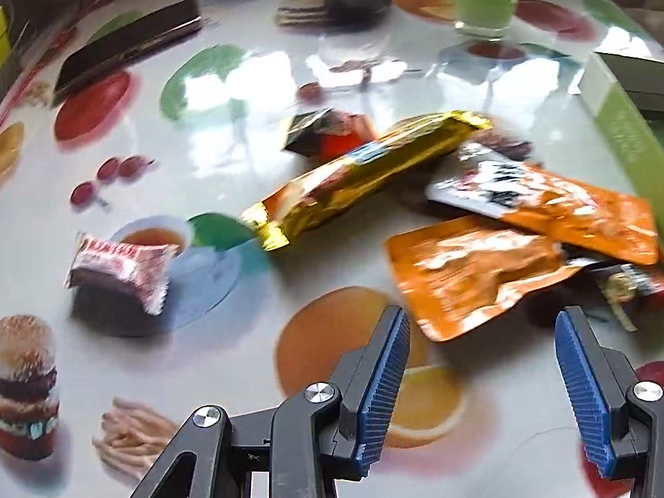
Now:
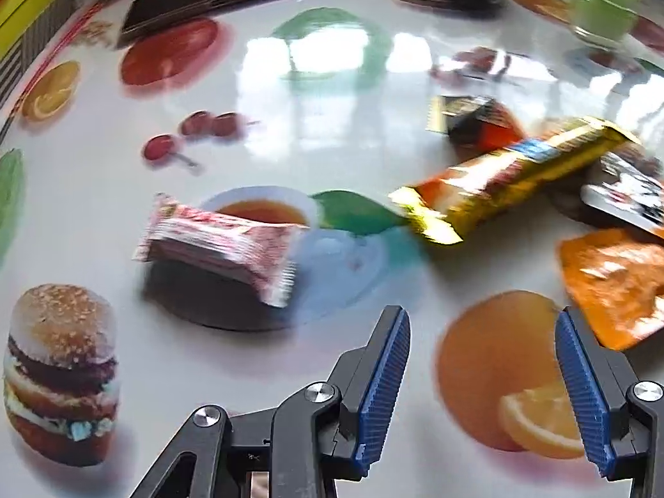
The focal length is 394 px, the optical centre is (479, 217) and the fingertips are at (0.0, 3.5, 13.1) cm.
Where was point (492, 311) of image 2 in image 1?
[324, 307]
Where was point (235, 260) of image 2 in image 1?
[124, 279]
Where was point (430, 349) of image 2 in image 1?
[273, 345]
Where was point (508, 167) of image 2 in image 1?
[334, 173]
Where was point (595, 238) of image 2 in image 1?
[435, 229]
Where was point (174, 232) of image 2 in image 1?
[85, 261]
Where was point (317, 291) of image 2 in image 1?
[188, 300]
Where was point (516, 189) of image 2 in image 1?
[345, 192]
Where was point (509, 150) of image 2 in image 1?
[345, 156]
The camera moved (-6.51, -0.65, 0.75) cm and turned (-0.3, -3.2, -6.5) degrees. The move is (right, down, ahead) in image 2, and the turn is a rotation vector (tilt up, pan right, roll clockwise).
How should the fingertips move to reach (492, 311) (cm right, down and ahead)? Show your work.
Same point in image 1: (324, 307)
Lens distortion: significant, but it mostly cancels in the depth
Without the rotation = (324, 307) rotated by (0.3, 3.2, 6.5) degrees = (340, 287)
Parallax in x = 340 - 492 = -152 px
Pixels from centre = 340 - 479 = -139 px
Depth = (focal length * move right - pixels from centre * move ahead) / parallax = (394 * (-6.51) - (-139) * 0.75) / (-152) = (-2564.94 - (-104.25)) / (-152) = -2460.69 / (-152) = 16.2 cm
Right of the camera: about 0.6 cm
Down from the camera: about 4.0 cm
Offset = (right, down, depth) - fingertips = (0.6, 4.0, 16.2) - (0.0, 3.5, 13.1) = (0.6, 0.5, 3.1) cm
Would closing now pinch that exact spot? no
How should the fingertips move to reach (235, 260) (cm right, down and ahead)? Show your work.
Same point in image 1: (124, 279)
Lens distortion: too large to triangulate
Estimated depth: about 12.0 cm
Right of the camera: about -8.6 cm
Down from the camera: about 1.5 cm
Offset = (right, down, depth) - fingertips = (-8.6, 1.5, 12.0) - (0.0, 3.5, 13.1) = (-8.6, -2.0, -1.1) cm
Would closing now pinch that exact spot? no
